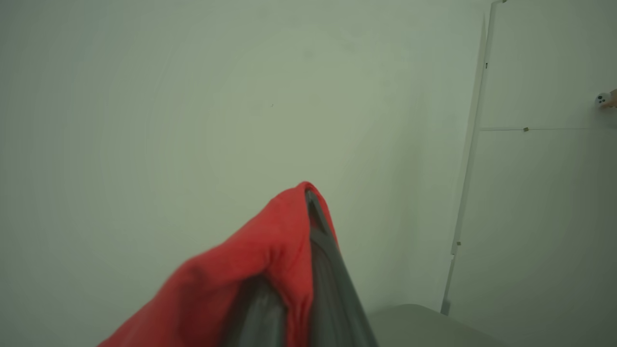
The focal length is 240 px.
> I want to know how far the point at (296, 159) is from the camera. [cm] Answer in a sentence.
It's about 52.3 cm away.
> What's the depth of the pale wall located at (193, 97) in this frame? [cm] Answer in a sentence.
Its depth is about 37.5 cm.
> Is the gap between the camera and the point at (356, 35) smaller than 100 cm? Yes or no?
yes
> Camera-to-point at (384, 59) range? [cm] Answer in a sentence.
It's about 65.0 cm away.
